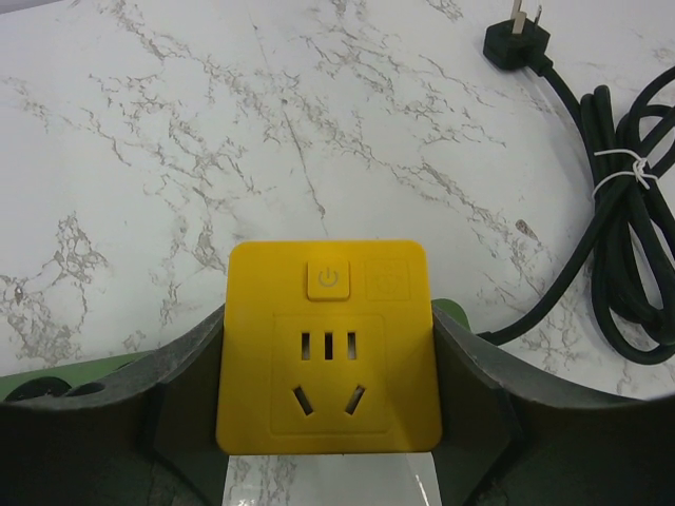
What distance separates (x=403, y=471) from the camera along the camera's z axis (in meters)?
0.194

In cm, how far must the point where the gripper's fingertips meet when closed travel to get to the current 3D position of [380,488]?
10.1

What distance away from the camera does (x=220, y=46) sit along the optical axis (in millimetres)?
317

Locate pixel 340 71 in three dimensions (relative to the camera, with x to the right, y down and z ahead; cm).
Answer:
(0.3, -13.4, 30.1)

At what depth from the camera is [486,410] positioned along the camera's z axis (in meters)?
0.077

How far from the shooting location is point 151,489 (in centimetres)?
7.4

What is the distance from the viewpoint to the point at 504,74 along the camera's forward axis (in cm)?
29.4

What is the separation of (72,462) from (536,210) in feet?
0.836

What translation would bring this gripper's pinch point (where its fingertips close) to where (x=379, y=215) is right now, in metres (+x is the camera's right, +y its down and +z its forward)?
(0.028, -0.044, 0.102)

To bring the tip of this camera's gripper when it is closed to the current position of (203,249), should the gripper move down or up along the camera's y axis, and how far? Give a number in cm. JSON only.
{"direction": "up", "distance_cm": 2.3}

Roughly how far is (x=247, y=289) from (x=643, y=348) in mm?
212

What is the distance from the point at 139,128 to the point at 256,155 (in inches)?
3.50

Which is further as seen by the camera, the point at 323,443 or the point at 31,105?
the point at 31,105

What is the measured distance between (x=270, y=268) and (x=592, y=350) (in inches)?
7.27

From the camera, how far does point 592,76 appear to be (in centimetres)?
29.1

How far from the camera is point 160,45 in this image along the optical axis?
320 millimetres

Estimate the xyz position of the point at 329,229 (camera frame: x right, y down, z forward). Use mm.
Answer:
(-4, -15, 248)

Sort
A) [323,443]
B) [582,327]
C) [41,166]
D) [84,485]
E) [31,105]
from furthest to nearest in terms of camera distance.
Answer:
[31,105]
[41,166]
[582,327]
[323,443]
[84,485]

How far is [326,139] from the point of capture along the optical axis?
276 mm

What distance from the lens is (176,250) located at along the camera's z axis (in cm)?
24.6

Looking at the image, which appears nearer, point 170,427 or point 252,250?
point 170,427

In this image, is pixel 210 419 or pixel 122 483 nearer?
pixel 122 483

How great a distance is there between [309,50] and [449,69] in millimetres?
106

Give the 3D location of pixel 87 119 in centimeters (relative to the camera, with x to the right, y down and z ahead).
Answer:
(-17.7, -9.6, 29.1)

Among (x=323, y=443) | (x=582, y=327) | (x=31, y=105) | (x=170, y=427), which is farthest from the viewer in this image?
(x=31, y=105)

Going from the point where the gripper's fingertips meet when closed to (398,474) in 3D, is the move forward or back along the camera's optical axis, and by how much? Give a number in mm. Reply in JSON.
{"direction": "forward", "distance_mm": 45}
